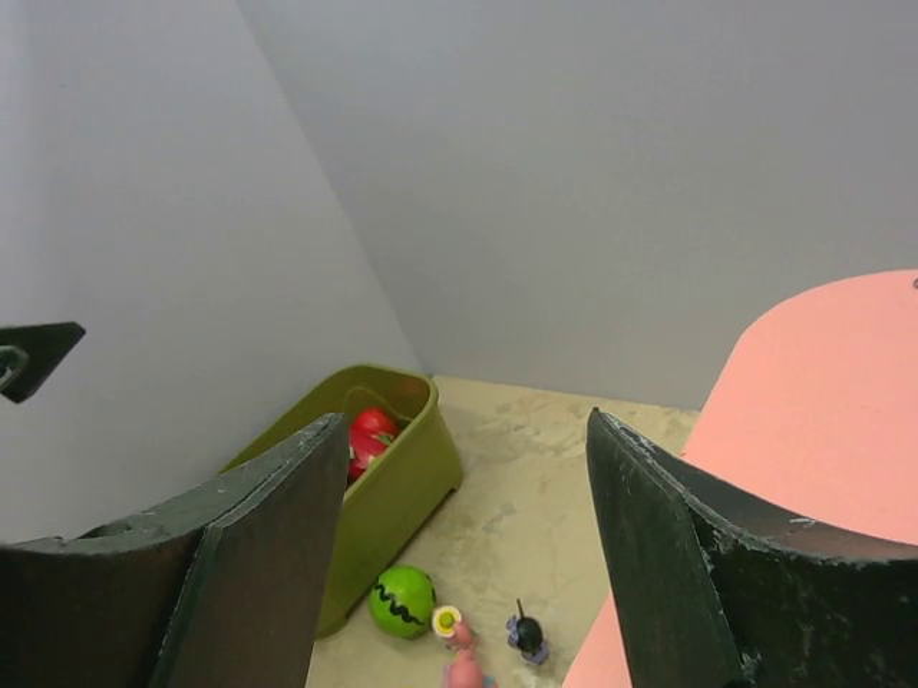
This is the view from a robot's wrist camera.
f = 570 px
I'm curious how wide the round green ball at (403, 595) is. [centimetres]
Somewhere near 7.8 centimetres.
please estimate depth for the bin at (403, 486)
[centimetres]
Around 76.3 centimetres.
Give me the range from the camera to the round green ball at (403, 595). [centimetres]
Close to 65.6 centimetres.
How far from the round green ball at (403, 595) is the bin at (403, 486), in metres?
Roughly 0.148 metres in a straight line.
